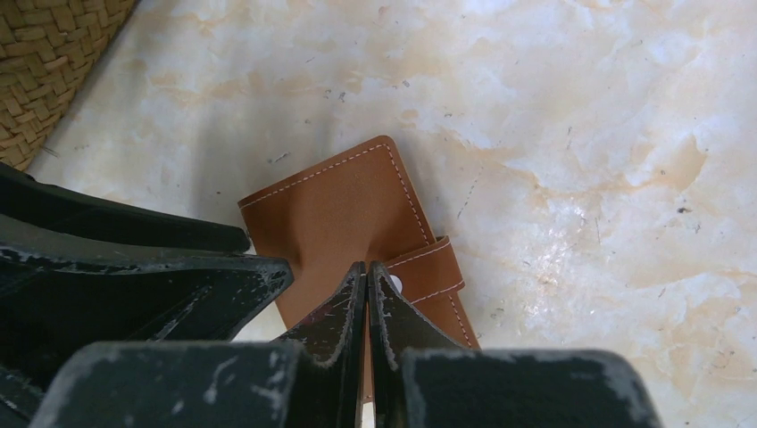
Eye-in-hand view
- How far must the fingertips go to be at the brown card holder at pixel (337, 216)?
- ~1.0 inches
